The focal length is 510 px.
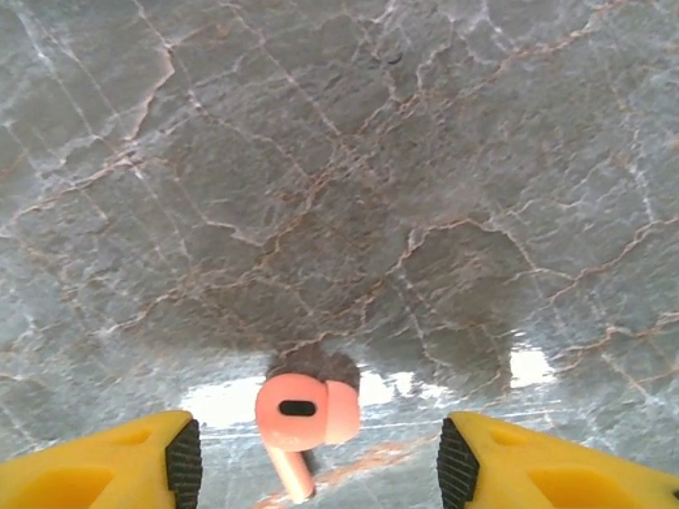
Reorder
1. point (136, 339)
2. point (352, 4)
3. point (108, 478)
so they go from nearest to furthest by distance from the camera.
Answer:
1. point (108, 478)
2. point (352, 4)
3. point (136, 339)

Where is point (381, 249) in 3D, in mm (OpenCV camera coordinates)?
(8, -1, 102)

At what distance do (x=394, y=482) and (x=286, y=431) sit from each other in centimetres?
3.3

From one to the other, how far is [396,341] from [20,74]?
0.093m

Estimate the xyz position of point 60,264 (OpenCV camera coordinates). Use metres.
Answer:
(-0.061, 0.002, 0.108)

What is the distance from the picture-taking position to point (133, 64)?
0.095 m

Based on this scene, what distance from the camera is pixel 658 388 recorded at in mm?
107

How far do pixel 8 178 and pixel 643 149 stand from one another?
125 mm

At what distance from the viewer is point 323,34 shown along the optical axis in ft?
0.300

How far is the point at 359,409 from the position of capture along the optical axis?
0.108 meters

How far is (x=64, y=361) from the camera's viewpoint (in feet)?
0.375

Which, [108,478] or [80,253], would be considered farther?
[80,253]

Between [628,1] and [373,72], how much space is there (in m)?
0.045

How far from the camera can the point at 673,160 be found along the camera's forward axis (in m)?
0.094

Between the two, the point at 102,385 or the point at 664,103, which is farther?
the point at 102,385

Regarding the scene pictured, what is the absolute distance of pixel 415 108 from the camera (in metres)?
0.094

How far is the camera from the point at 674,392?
107 millimetres

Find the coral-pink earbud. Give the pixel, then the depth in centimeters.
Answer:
(304, 423), 10.1 centimeters
